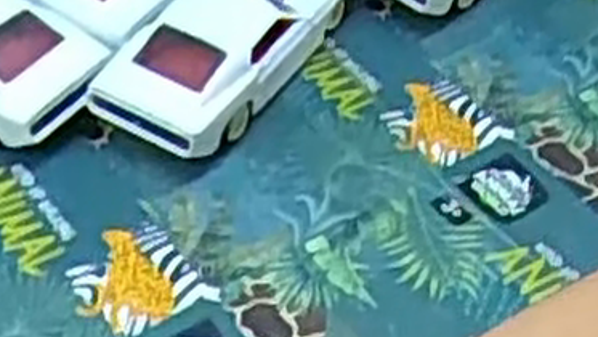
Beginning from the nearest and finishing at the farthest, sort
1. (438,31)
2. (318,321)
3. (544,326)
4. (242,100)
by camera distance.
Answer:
(544,326), (318,321), (242,100), (438,31)

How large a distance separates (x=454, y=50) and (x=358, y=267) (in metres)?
0.125

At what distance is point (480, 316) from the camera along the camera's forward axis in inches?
17.81

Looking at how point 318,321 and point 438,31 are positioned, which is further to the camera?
point 438,31

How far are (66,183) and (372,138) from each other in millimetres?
121

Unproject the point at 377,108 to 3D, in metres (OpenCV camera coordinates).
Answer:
(0.032, -0.025, 0.521)

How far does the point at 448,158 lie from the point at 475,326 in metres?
0.080

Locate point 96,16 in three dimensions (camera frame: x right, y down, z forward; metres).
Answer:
(-0.081, -0.061, 0.517)

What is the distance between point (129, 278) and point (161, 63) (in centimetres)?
8.8

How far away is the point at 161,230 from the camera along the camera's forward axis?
47.9 centimetres

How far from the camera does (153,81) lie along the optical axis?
49.0 centimetres

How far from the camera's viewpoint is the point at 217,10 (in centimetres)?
51.2

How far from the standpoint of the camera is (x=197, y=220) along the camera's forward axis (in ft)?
1.581

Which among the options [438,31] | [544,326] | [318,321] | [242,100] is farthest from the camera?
[438,31]

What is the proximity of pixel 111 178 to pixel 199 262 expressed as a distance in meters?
0.056

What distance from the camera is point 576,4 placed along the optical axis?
1.867 feet

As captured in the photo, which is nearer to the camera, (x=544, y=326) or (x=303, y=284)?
(x=544, y=326)

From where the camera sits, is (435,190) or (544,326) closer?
(544,326)

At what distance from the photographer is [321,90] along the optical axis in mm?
528

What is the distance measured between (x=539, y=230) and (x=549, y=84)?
82mm

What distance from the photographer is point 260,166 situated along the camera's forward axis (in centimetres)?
50.0

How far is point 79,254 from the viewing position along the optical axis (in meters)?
0.470

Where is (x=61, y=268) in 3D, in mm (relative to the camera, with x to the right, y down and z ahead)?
(-85, 36, 467)
